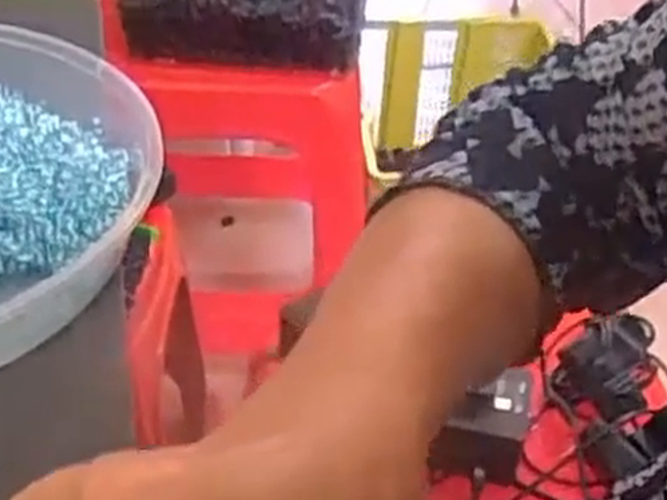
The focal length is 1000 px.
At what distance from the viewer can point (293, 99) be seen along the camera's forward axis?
3.565 ft

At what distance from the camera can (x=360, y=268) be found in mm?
293

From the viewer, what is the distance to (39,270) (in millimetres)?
390

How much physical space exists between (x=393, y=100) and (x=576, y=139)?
4.937 feet

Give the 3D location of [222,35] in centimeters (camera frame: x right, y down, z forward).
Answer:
(-11.8, -22.3, 107.0)

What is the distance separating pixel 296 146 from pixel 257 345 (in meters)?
0.271

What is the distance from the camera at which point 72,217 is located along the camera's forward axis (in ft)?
1.313

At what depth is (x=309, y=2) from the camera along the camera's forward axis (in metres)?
1.076

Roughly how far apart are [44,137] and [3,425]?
0.141m

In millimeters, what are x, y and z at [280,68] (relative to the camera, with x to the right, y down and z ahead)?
(-59, -192, 1094)

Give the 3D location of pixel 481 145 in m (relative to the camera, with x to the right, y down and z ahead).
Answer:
(0.048, -0.033, 0.329)

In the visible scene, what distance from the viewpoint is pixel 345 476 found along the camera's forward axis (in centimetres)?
19.2

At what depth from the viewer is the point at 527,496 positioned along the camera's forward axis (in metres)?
0.660

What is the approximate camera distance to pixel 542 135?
13.09 inches

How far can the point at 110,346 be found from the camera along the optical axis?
1.210 feet
